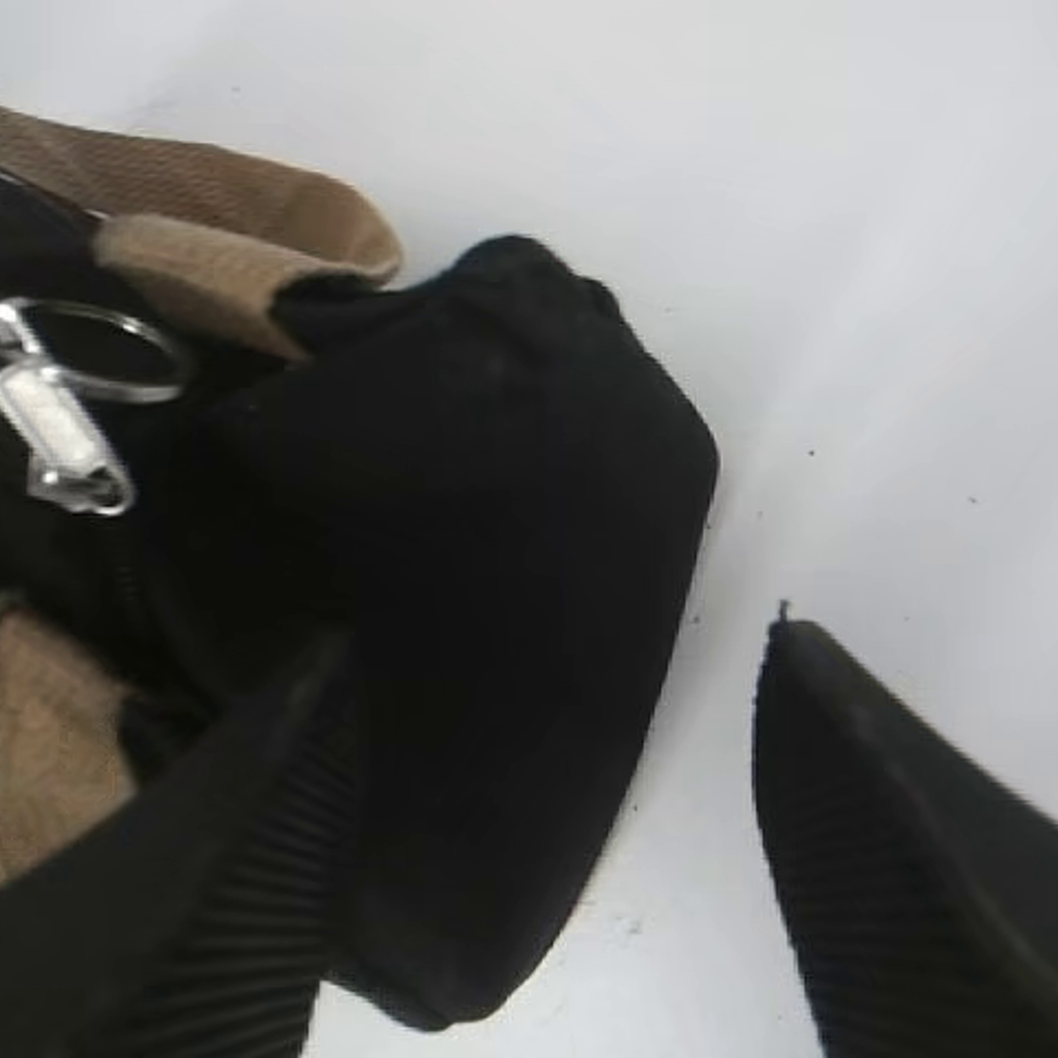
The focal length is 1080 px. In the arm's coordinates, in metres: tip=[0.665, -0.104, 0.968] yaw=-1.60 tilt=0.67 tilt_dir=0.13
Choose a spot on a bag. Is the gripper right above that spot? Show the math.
Bag: at (285, 721)
Going straight down, the gripper lands at: (626, 731)
Offset right in the image ≈ -0.021 m
Offset up in the image ≈ -0.002 m
Image right, in the arm's axes = (cos(yaw), sin(yaw)) = (cos(-1.60), sin(-1.60)) = (-0.029, -1.000)
Image up, in the arm's axes = (-sin(yaw), cos(yaw)) = (1.000, -0.029)
Move = offset right · image right + offset up · image up = -0.021 · (-0.029, -1.000) + (-0.002) · (1.000, -0.029) = (-0.001, 0.021) m
Goal = tip + move = (0.665, -0.104) + (-0.001, 0.021) = (0.664, -0.083) m
Length of the move = √((-0.001)² + 0.021²) = 0.021 m
Lined up (within 0.02 m)? 0.021 ≥ 0.02, so no
